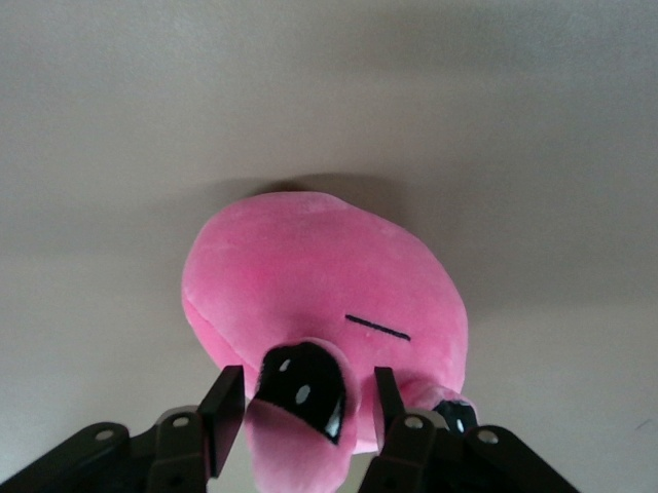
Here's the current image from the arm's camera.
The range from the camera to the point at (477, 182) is 11.3 inches.
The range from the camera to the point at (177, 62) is 9.6 inches.
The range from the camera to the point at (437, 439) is 4.4 inches.
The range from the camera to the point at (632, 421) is 16.5 inches.
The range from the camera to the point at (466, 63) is 9.7 inches.
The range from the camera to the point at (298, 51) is 9.5 inches.
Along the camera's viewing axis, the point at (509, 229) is 12.0 inches out.
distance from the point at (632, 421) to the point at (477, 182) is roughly 13.4 inches
